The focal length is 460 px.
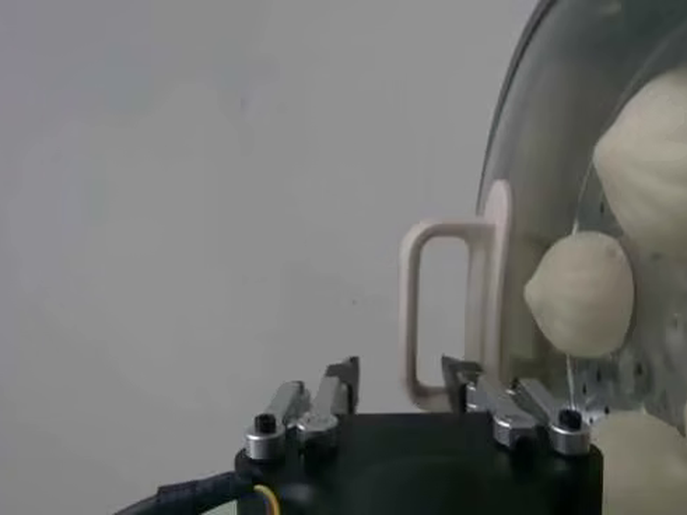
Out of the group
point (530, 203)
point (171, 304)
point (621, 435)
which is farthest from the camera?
point (171, 304)

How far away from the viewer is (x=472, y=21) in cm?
49.2

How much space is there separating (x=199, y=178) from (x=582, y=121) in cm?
41.1

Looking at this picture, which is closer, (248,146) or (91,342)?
(248,146)

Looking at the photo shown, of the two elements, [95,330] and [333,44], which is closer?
[333,44]

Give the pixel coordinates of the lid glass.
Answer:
[543,128]

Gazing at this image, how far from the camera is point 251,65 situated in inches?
20.27

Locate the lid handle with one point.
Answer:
(428, 311)

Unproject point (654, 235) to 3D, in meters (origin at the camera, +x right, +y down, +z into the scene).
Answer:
(0.128, -0.009, 0.179)

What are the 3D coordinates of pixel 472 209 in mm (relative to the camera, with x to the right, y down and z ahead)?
(148, -55, 519)

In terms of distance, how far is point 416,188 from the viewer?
1.712 feet

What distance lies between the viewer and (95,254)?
55.6 centimetres

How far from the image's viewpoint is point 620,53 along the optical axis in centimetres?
22.3

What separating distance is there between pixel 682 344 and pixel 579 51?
0.159 meters

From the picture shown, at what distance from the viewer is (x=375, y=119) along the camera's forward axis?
514 mm

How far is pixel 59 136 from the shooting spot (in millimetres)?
536

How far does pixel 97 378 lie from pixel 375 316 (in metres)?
0.347

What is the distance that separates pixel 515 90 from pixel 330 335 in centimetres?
36.8

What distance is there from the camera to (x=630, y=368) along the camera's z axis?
0.839 feet
